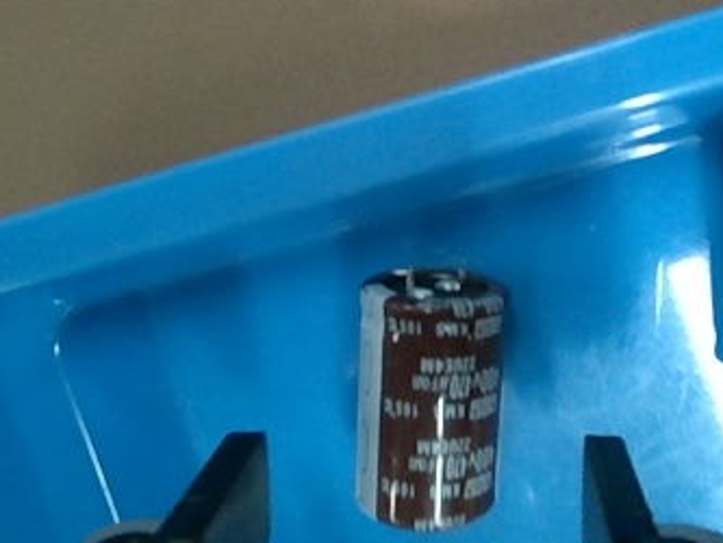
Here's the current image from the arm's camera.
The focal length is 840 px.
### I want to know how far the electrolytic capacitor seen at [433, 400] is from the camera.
It's about 15.9 cm away.

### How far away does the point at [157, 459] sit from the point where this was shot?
I'd say 20.7 cm.

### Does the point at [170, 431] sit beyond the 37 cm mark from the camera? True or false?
False

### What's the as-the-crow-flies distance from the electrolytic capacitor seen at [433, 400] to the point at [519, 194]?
My estimate is 4.9 cm.

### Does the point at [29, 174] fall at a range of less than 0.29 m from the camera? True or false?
True

